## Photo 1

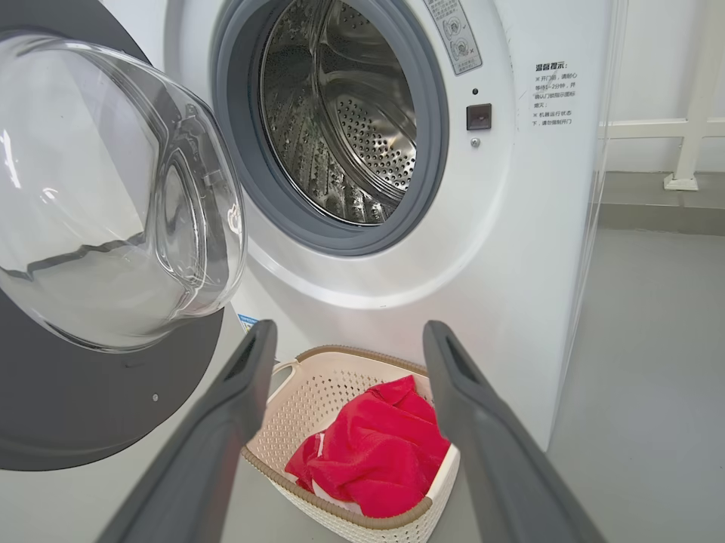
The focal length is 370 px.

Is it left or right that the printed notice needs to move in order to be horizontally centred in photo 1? Left.
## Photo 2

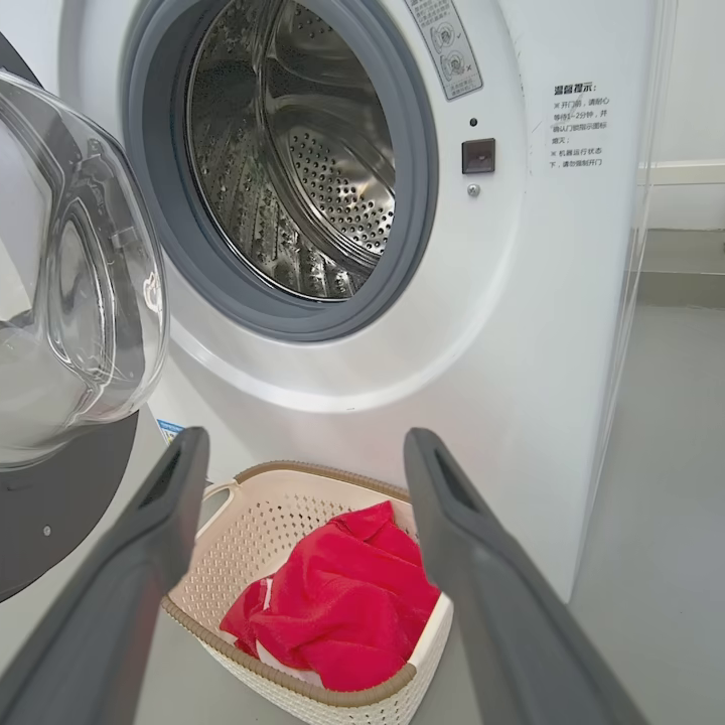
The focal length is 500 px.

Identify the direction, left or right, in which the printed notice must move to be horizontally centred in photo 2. Left.
